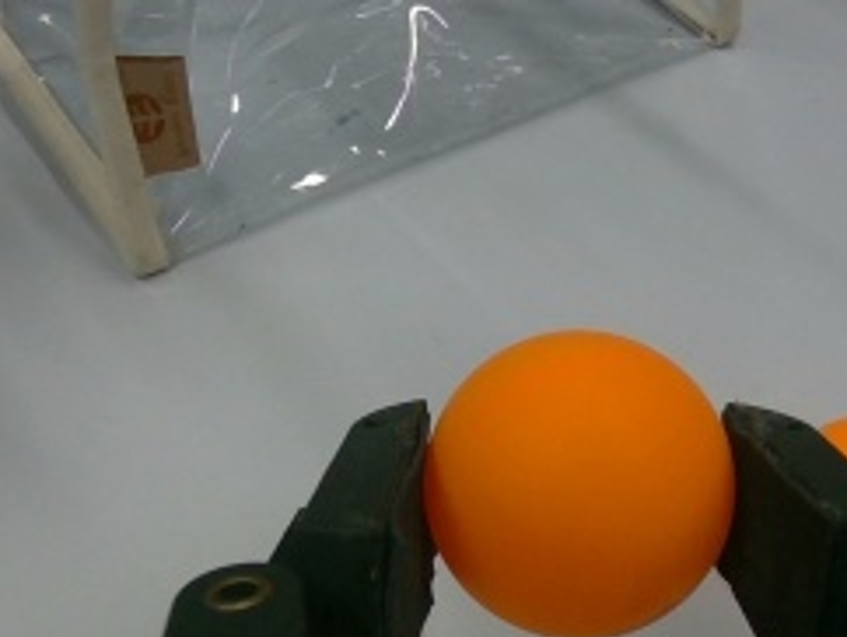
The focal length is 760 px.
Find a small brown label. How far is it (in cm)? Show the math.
Position in the image: (152, 75)
Endpoints: (150, 56), (167, 171)
Size in pixels = √((167 − 150)² + (171 − 56)²) = 116 px
Physical size ≈ 3.0 cm
Depth = focal length × physical size / size in pixels = 760 × 3.0 / 116 = 19.7 cm
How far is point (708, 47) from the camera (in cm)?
31.1
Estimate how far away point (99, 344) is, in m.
0.212
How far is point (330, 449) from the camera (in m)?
0.196
